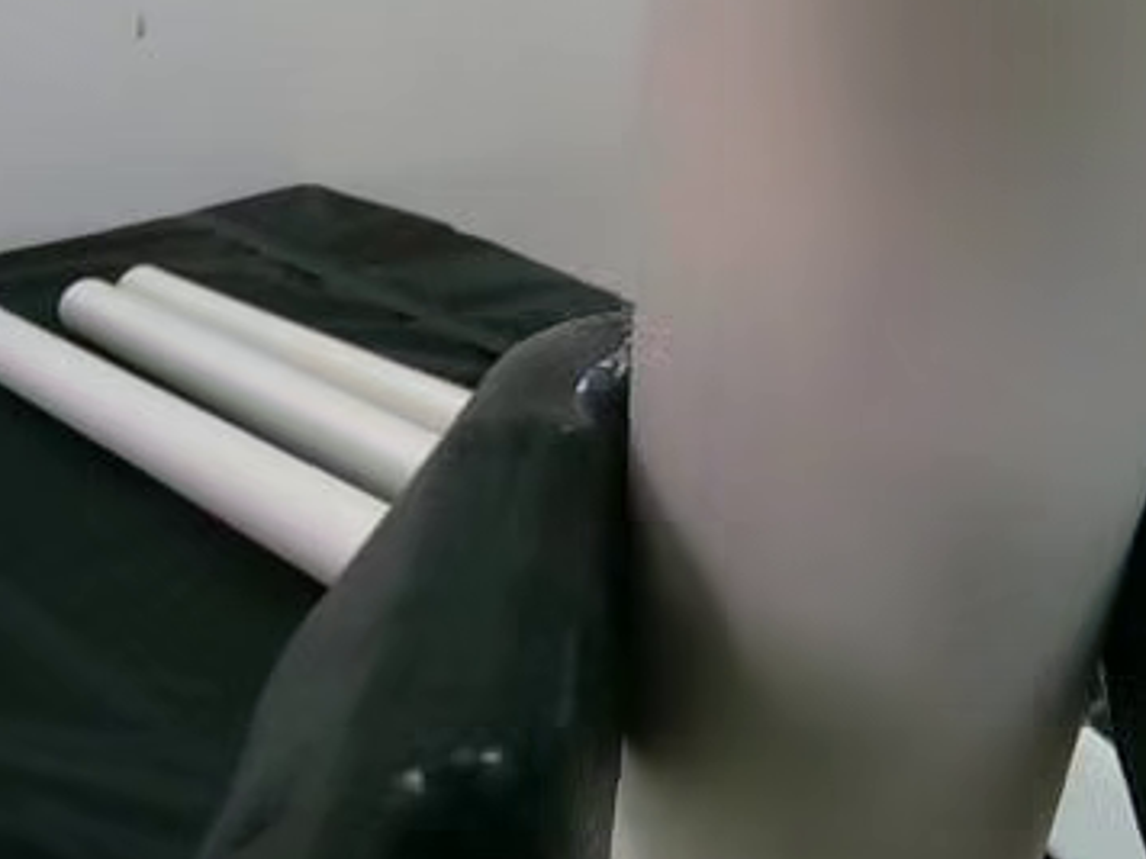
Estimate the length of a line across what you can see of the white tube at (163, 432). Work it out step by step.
Actual size ≈ 3.3 cm
Opposite edges: (145, 468), (180, 400)
Size in the image = sqrt((180 - 145)^2 + (468 - 400)^2) = 76 px
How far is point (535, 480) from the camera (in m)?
0.068
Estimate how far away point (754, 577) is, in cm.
6.8
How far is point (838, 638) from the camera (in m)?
0.068
